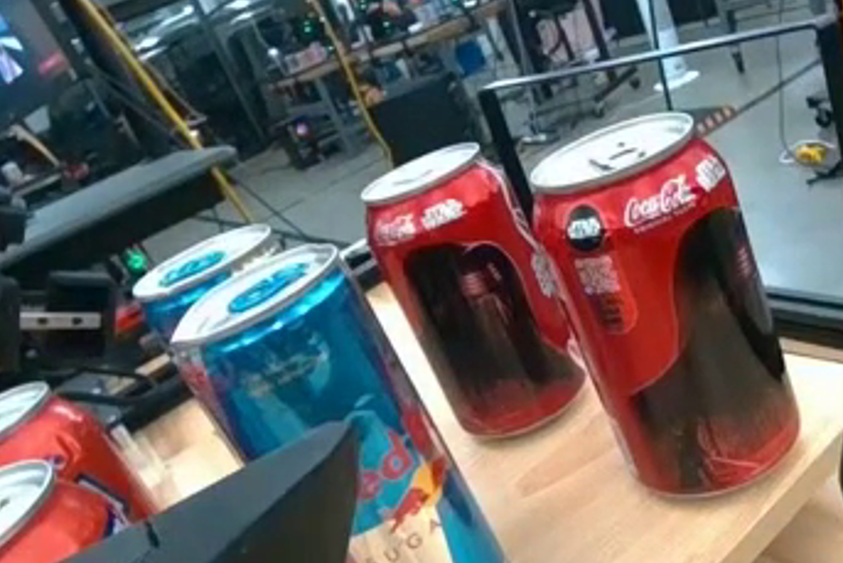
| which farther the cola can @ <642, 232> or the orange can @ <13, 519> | cola can |
